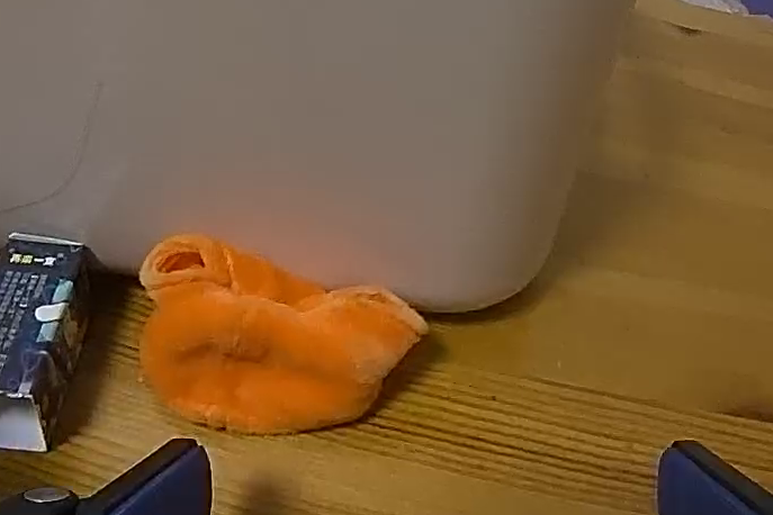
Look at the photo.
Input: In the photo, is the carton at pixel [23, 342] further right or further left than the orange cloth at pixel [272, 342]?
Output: left
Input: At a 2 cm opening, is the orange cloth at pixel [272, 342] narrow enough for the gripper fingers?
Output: no
